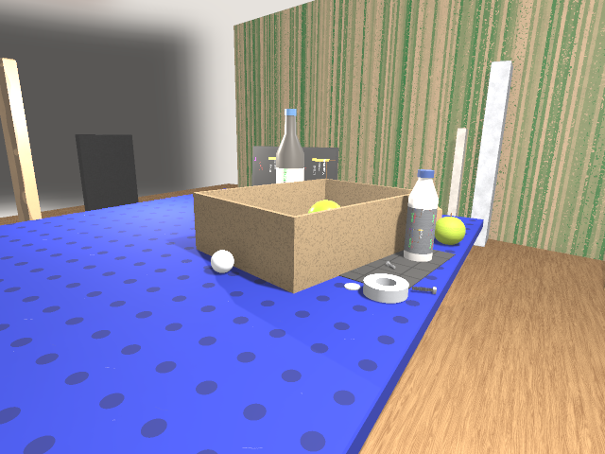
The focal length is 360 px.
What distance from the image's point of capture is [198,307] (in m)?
0.51

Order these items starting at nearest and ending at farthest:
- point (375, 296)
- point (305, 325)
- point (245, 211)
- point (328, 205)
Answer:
point (305, 325) → point (375, 296) → point (245, 211) → point (328, 205)

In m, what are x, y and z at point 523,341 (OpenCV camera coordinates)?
(1.045, 0.544, 1.727)

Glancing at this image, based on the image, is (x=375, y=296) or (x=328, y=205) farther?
(x=328, y=205)

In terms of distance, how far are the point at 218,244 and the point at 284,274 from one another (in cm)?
18.8

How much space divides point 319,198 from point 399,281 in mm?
477

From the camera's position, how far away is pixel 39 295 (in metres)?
0.54

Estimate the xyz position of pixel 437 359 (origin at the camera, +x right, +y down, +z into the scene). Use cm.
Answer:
(58.2, 57.4, 157.7)

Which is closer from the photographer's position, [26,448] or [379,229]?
[26,448]

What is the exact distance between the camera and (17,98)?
131.4 centimetres

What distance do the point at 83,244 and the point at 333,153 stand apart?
0.81m

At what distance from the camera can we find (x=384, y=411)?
50.19 inches

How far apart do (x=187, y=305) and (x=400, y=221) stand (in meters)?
0.45

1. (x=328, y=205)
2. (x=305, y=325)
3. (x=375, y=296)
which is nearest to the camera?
(x=305, y=325)

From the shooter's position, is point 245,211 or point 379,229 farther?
point 379,229

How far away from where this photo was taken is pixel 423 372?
4.898 ft

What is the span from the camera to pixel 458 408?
1.30 m

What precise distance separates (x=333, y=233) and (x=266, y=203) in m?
0.31

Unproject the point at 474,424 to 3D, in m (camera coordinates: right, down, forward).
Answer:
(0.577, 0.663, 1.227)

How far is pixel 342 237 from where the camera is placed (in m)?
0.62

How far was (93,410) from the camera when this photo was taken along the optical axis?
32.1 centimetres

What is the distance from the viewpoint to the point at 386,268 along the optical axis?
67.2 cm

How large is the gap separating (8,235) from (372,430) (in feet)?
3.83
